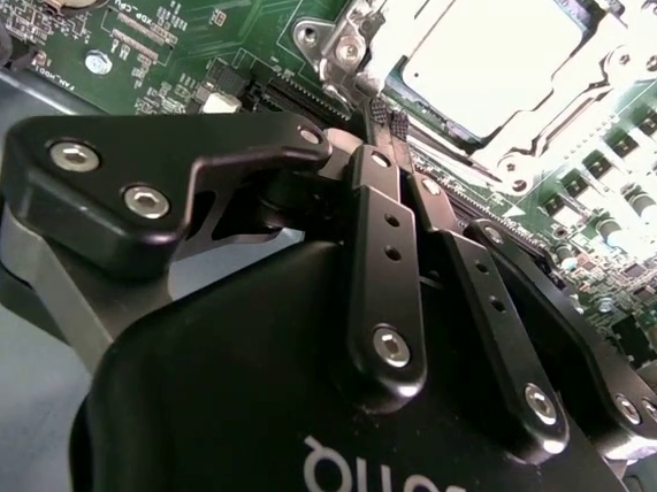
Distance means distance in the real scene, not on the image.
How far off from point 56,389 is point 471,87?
26.0cm

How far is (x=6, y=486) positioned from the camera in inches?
9.10

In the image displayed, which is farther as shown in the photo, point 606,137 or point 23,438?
point 23,438

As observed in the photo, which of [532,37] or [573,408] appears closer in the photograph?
[573,408]

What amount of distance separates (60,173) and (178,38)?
0.294 ft

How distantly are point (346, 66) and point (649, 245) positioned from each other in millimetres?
147

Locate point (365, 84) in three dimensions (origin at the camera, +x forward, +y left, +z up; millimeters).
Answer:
(142, -12, 51)

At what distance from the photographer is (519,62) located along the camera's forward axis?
13.4cm

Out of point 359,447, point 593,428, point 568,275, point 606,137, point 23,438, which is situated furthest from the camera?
point 23,438

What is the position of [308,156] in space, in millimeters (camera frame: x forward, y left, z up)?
(112, 5, 22)

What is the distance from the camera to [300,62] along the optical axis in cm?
14.4

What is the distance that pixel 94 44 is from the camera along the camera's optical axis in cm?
14.4

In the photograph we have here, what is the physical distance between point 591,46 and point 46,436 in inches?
11.76

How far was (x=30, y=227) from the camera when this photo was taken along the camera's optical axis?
7.3 centimetres

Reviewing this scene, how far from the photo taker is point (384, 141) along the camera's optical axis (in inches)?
5.46

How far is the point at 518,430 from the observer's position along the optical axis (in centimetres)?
7.1

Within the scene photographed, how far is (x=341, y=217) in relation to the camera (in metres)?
0.109

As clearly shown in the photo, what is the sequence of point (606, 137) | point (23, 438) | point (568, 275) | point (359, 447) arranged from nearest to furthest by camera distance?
point (359, 447)
point (606, 137)
point (568, 275)
point (23, 438)

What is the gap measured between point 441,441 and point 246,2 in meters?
0.128

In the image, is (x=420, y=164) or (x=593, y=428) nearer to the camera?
(x=593, y=428)

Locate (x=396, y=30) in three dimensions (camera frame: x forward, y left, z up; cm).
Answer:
(13.0, -2.0, 6.3)

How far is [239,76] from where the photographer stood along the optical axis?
0.435ft

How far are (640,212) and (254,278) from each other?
157 millimetres
